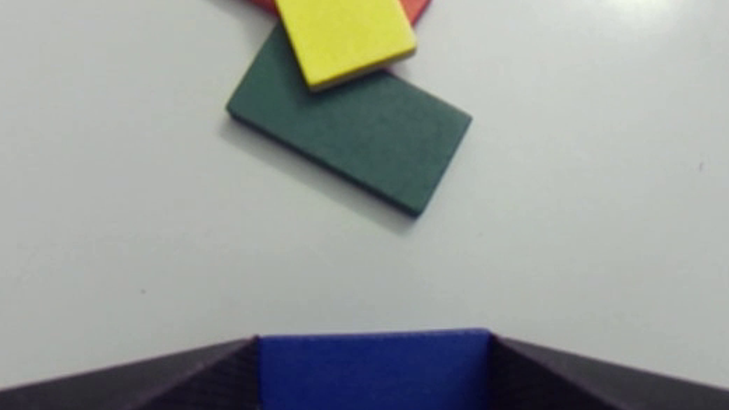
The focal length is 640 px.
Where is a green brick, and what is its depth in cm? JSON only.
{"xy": [370, 129], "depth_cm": 11.6}
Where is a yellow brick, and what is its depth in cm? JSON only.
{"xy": [337, 3], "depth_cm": 11.3}
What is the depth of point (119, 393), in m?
0.075
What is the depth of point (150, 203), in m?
0.118
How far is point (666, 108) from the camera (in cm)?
12.3
